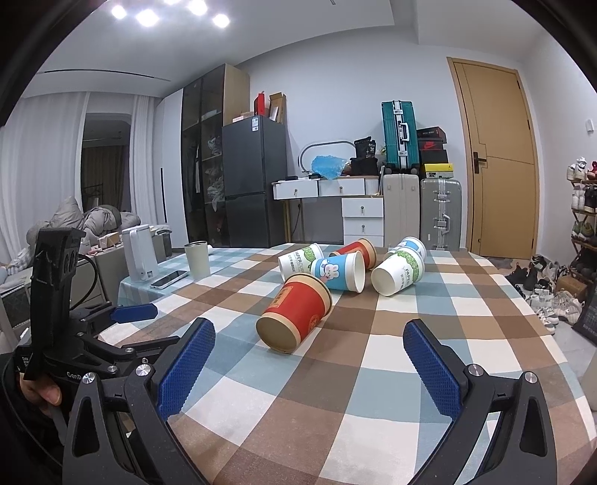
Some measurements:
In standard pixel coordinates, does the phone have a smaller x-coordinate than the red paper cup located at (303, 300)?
Yes.

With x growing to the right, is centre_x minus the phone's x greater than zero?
Yes.

